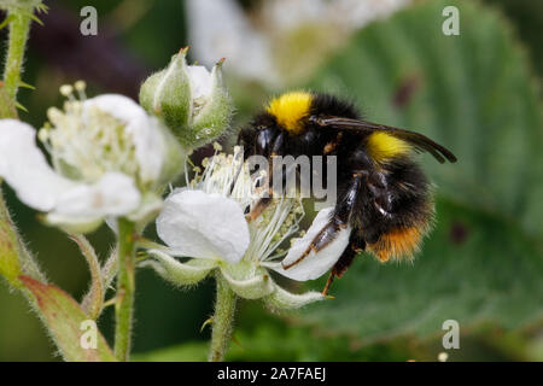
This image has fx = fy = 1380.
depth to the bumblebee near (361, 174): 113 mm
the bumblebee near (361, 174) to the hairy green stem near (124, 290) straight line: 27 mm
